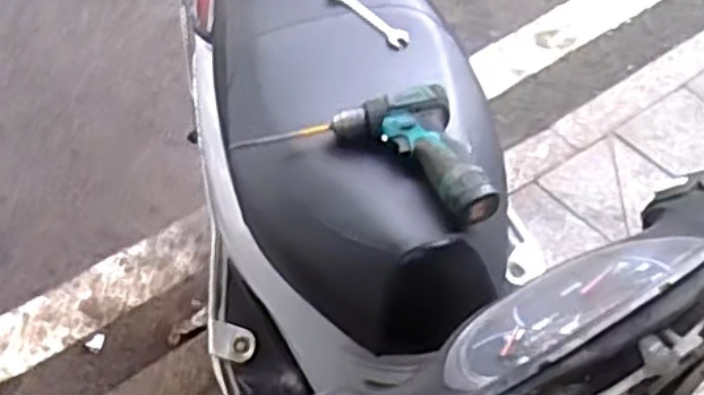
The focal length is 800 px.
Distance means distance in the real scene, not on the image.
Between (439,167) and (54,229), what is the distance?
115.8 cm

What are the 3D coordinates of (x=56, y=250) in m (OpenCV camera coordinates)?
(-0.646, 0.117, 1.726)

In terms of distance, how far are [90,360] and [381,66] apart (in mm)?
936

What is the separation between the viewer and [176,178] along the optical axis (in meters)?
1.907

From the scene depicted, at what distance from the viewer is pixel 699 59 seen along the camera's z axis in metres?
2.162

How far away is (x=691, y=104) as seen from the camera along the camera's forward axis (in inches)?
81.92

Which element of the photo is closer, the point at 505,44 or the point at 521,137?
the point at 521,137

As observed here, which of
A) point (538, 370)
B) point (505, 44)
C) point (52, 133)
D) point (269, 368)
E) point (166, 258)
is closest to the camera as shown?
point (538, 370)

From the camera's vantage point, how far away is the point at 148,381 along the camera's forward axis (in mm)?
1522

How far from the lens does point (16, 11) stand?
225.4 cm

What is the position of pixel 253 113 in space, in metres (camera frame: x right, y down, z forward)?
(-0.125, -0.107, 1.014)

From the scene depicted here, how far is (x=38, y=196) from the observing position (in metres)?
1.807

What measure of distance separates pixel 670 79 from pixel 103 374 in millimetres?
1592

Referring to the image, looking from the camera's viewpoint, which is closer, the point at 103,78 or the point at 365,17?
the point at 365,17

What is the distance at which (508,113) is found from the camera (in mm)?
2009

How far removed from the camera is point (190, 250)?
1765 millimetres

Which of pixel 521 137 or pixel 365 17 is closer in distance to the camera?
pixel 365 17

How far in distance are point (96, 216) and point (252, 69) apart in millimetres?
930

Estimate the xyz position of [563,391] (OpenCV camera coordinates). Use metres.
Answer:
(0.117, 0.107, 0.440)

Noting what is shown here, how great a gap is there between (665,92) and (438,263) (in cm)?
144.8

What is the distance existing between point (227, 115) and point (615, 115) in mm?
1348

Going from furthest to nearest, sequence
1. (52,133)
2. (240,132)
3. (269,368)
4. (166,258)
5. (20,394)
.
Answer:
(52,133)
(166,258)
(20,394)
(269,368)
(240,132)

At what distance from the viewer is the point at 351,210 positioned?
0.920m
